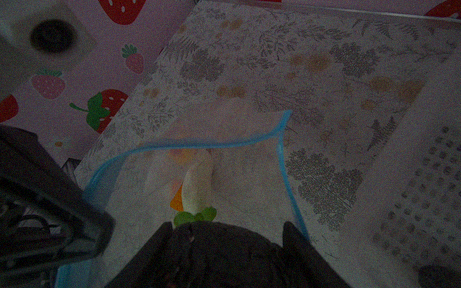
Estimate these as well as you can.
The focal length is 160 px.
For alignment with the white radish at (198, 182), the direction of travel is left.
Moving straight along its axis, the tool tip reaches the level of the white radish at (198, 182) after fourteen centimetres.
